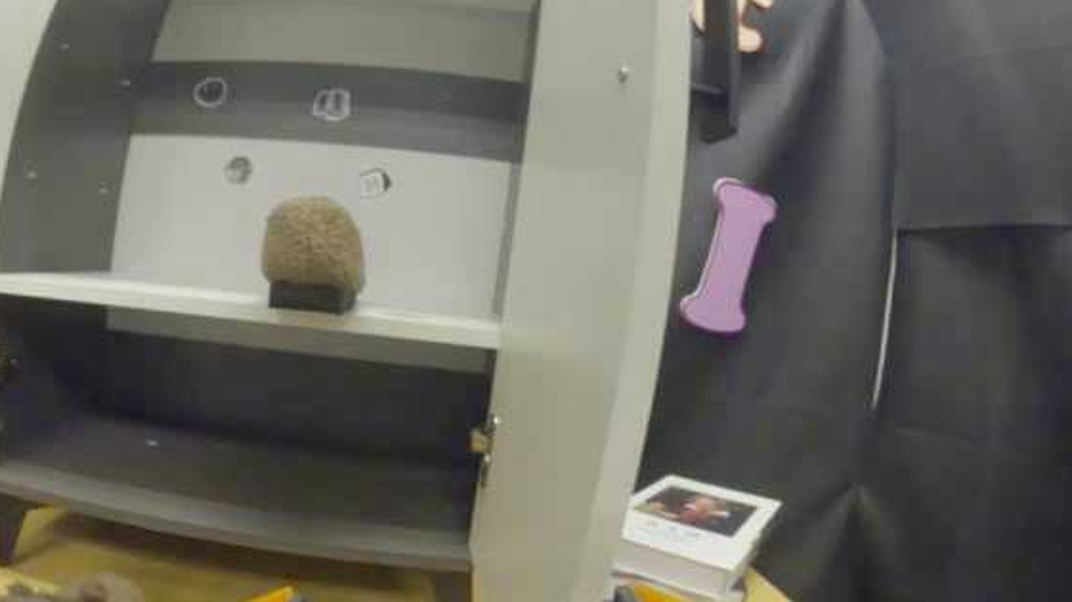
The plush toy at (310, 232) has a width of 2.8 inches.
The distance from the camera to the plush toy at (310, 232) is 15.9 inches.
